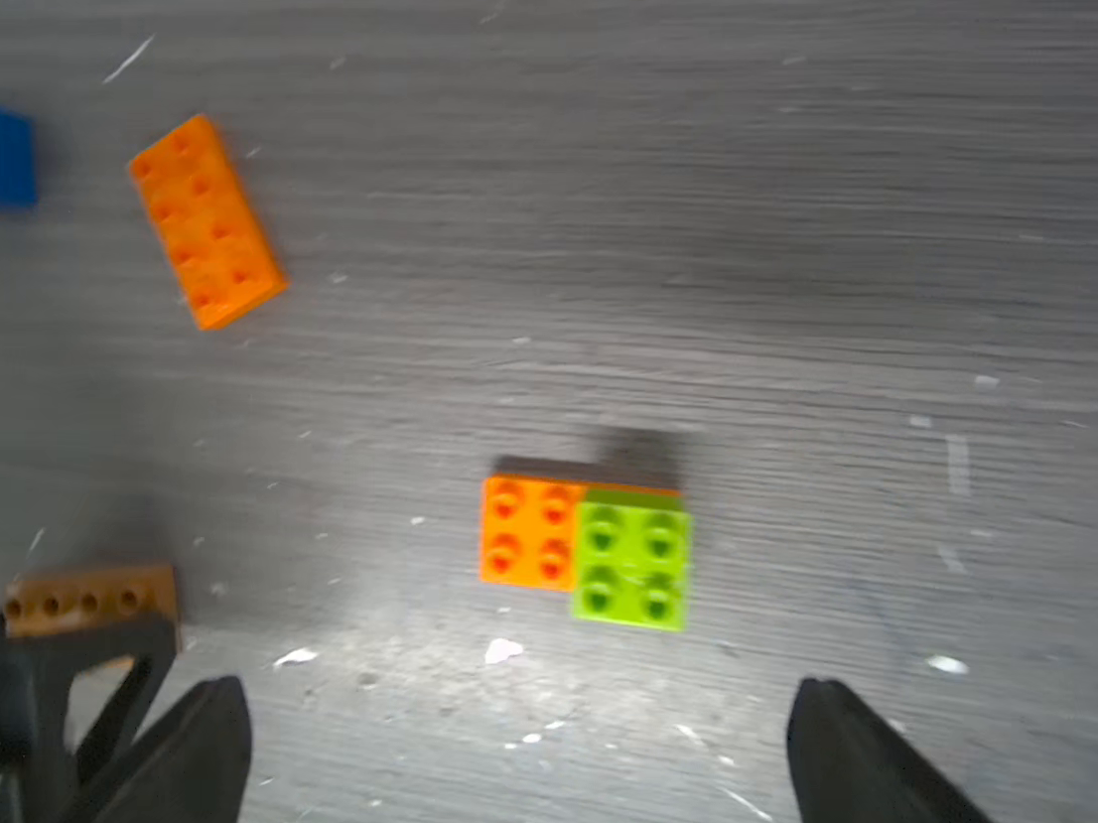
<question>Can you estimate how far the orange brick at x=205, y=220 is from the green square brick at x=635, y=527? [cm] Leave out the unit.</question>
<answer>17.3</answer>
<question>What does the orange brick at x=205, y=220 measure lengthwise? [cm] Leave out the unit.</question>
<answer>6.3</answer>
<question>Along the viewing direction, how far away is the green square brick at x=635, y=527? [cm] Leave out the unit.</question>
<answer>18.7</answer>
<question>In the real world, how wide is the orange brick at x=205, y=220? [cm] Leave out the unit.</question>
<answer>3.3</answer>
